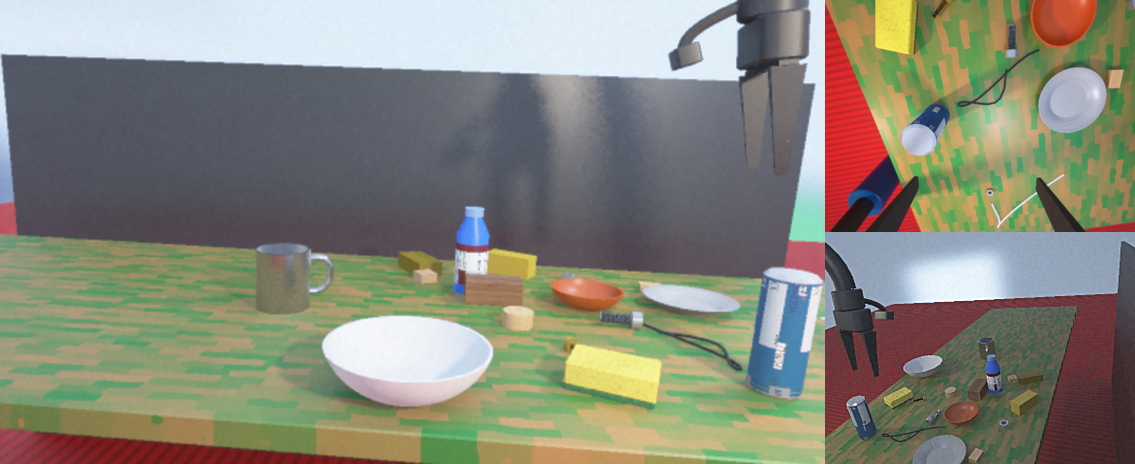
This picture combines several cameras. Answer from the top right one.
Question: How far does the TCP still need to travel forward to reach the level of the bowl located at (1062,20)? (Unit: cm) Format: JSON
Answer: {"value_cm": 21.1}

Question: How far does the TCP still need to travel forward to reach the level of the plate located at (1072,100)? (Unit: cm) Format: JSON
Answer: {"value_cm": 22.9}

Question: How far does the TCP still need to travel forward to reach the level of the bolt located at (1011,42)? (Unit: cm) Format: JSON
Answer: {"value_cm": 20.2}

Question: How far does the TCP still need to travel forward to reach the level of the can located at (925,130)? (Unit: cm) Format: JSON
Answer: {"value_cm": 10.0}

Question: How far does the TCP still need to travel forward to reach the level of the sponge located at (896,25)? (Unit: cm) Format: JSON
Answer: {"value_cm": 18.4}

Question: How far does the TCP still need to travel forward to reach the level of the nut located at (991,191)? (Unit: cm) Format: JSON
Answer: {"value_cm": 25.9}

